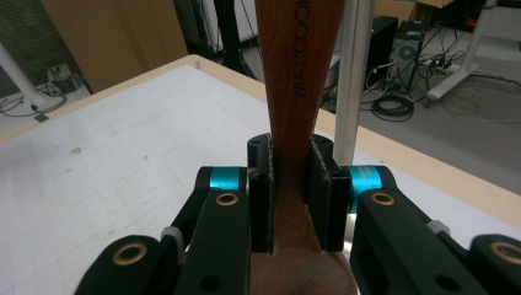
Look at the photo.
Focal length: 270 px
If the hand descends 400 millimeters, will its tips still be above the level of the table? No.
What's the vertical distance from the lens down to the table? About 282 millimeters.
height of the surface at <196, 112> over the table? About 0 millimeters.
